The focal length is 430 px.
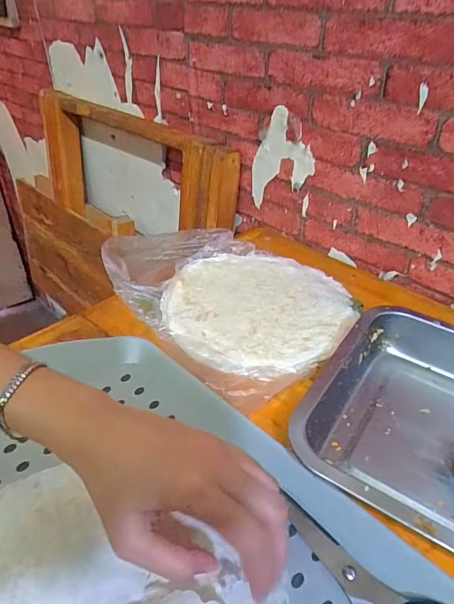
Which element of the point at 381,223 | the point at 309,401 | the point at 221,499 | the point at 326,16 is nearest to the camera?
the point at 221,499

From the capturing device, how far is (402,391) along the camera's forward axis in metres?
0.382

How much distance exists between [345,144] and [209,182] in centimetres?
20.3

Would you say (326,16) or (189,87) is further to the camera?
(189,87)

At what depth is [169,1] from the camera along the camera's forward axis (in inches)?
22.65

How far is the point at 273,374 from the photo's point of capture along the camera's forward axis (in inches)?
15.21

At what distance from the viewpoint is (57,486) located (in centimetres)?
30.3

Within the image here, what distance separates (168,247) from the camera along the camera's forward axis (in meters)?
0.574

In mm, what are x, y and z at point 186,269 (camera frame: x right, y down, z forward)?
(-50, -40, 531)

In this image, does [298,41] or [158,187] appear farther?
[158,187]

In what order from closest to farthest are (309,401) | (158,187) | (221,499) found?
(221,499)
(309,401)
(158,187)

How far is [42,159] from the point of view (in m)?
1.277

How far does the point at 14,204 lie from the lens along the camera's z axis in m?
1.418

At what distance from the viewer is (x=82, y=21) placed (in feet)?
2.404

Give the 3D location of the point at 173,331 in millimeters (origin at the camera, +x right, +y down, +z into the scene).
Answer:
(-54, 30, 437)

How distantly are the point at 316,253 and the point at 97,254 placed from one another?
0.516 m

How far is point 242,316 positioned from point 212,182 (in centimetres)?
24.2

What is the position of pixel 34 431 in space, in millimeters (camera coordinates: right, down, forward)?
(-114, 76, 256)

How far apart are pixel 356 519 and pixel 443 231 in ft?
1.040

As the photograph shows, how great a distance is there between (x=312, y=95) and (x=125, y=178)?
0.485 m

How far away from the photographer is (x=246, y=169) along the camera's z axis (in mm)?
610

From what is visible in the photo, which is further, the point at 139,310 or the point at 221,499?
the point at 139,310

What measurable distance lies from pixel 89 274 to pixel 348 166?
66.1 centimetres
